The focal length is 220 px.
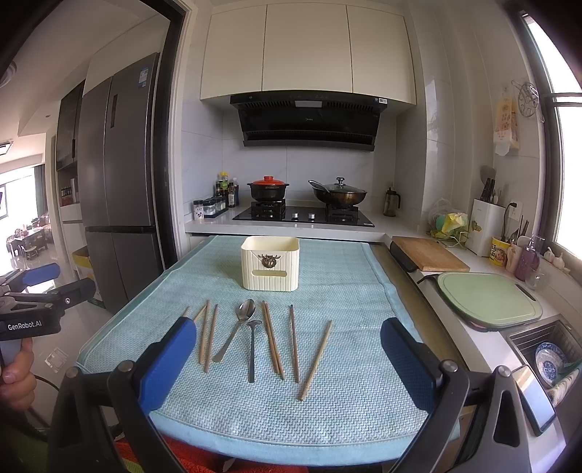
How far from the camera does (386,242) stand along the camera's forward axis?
3.200 ft

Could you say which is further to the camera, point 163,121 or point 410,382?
point 163,121

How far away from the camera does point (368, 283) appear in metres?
0.677

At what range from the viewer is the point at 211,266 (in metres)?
0.777

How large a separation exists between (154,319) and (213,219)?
0.765 metres

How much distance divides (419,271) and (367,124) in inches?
40.20

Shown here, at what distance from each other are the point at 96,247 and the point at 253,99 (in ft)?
4.856

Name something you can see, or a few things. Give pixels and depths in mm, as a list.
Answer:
- cream utensil box (270, 263): 600 mm
- steel spoon (235, 333): 460 mm
- red-lidded pot (268, 189): 1233 mm
- wok (338, 193): 1132 mm
- wooden board (429, 255): 684 mm
- light blue cloth (338, 287): 647 mm

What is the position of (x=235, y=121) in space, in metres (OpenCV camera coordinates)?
(-0.382, -0.952, 1.403)

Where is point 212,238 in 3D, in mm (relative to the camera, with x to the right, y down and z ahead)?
(-366, -67, 1054)

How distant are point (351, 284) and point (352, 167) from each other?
107.0 centimetres

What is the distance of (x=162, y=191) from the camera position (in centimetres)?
98.1

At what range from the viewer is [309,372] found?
14.41 inches

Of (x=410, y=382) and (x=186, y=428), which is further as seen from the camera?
(x=186, y=428)

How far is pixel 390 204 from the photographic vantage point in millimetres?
1365

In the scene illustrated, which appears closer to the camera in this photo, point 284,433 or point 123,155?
point 284,433

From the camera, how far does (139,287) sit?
1241mm

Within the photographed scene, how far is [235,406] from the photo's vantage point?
0.941ft
